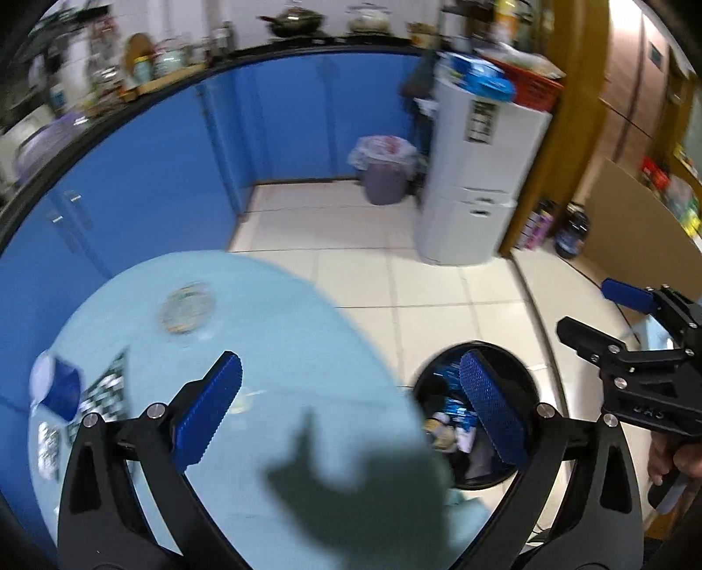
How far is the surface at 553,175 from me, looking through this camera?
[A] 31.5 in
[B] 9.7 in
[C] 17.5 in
A
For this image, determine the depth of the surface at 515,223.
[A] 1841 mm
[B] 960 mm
B
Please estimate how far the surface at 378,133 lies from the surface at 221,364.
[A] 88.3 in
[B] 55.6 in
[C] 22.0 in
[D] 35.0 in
B
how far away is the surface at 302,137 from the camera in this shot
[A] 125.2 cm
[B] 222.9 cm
A
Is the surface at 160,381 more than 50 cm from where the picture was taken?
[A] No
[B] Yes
A
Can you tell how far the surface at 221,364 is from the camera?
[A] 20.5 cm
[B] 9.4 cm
B
